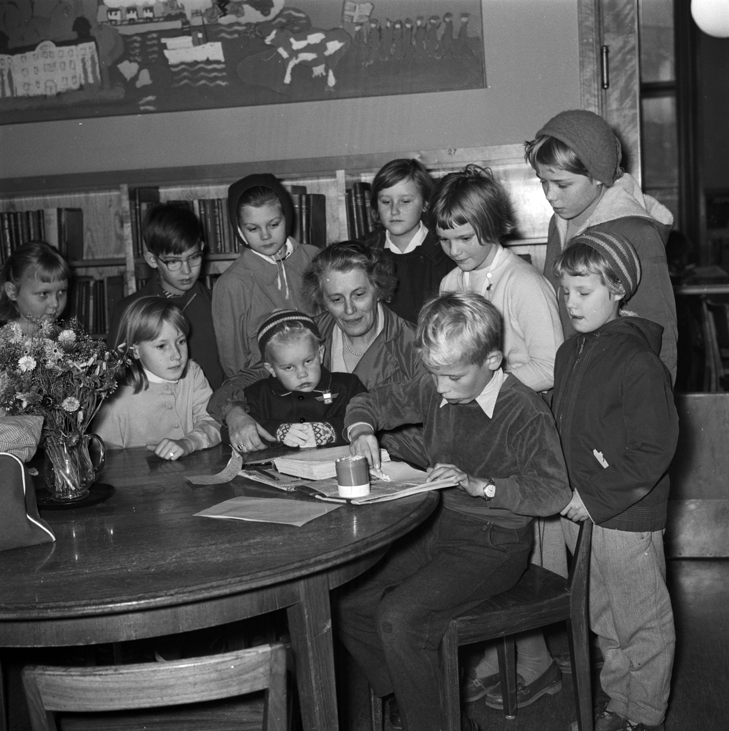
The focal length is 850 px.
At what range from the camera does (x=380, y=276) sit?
269 cm

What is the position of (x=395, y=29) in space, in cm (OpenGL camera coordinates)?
(16, 175, -439)

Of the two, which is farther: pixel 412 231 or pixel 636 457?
pixel 412 231

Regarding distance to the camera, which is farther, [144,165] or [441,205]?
[144,165]

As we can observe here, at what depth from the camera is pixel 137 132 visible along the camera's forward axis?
4.67m

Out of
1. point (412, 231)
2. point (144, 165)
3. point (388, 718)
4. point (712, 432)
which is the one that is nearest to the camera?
point (388, 718)

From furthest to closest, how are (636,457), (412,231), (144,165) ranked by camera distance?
(144,165), (412,231), (636,457)

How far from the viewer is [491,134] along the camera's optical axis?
174 inches

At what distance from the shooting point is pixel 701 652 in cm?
292

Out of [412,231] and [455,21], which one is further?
[455,21]

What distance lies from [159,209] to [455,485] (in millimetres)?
2003

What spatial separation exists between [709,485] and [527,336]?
72.1 inches

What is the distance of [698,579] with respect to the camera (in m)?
3.66

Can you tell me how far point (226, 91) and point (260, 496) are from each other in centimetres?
317

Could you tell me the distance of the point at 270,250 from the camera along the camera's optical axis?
3.30m

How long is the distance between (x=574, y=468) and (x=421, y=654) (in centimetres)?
61

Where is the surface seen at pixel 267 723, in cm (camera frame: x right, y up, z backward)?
(-14, -52, -123)

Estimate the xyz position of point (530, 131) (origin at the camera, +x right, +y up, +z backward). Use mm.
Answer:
(860, 1209, -4375)

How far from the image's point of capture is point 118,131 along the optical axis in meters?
4.68

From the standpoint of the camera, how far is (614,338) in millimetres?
2168

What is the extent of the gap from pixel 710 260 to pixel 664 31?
1092 mm

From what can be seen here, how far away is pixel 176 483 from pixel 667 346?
1421 mm

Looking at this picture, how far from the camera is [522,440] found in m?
2.07
